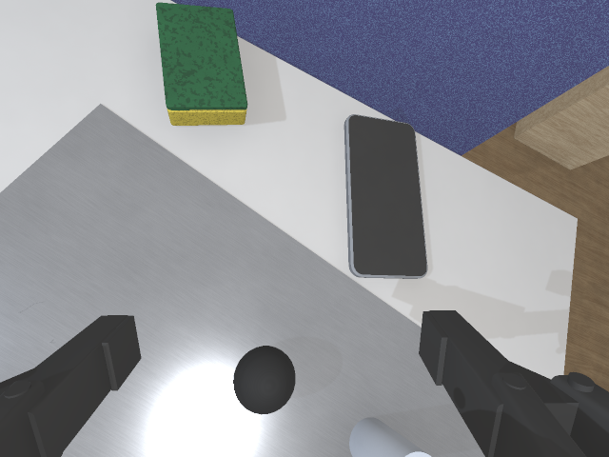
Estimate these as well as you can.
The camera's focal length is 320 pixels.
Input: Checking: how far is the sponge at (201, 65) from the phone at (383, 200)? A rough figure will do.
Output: about 19 centimetres
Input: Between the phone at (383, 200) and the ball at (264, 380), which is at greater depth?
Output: the phone
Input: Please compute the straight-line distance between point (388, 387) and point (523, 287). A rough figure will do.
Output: about 18 centimetres
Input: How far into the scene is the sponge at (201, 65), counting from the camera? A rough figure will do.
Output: about 25 centimetres
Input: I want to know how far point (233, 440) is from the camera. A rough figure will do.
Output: about 22 centimetres
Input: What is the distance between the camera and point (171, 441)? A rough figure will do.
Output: about 21 centimetres
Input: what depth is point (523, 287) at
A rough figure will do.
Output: about 32 centimetres
